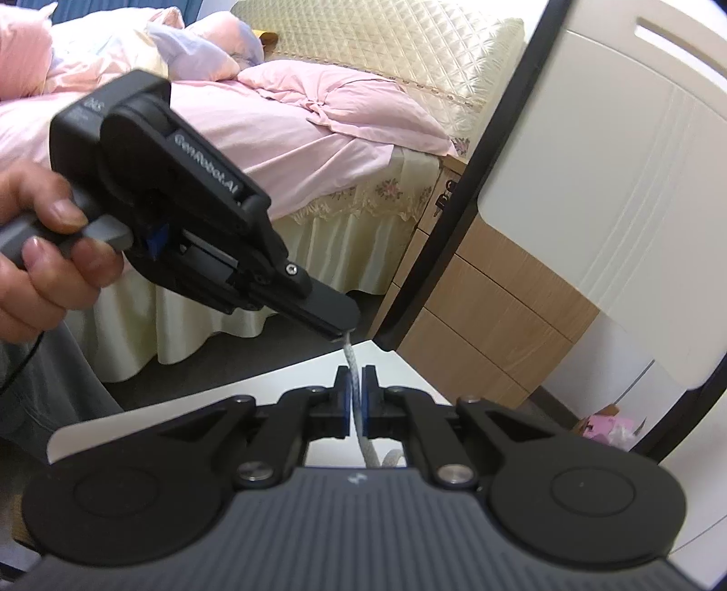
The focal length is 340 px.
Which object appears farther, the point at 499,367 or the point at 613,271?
the point at 499,367

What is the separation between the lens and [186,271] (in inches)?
6.80

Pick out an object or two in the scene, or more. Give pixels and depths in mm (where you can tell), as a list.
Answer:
- grey shoelace (351, 353)
- pink-sheeted bed (255, 123): 472 mm
- table (318, 364): 346 mm

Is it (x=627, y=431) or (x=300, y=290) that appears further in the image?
(x=627, y=431)

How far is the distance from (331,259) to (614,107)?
0.63m

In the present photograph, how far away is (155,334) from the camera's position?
0.51m

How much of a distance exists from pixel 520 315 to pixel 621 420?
411mm

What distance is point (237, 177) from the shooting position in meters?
0.13

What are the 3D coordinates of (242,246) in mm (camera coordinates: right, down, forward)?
(-51, -21, 146)

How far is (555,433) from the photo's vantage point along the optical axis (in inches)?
2.39

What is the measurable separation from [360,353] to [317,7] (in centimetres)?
147.3

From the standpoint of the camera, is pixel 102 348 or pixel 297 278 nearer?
pixel 297 278

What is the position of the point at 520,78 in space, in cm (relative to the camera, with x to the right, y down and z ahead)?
(16.0, -20.8, 25.2)

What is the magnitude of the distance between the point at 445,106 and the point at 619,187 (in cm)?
78.0

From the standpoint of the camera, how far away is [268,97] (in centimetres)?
74.9

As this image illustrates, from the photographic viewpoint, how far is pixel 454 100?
2.733 ft

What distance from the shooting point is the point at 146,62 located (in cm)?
52.5

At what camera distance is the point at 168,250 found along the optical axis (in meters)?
0.17
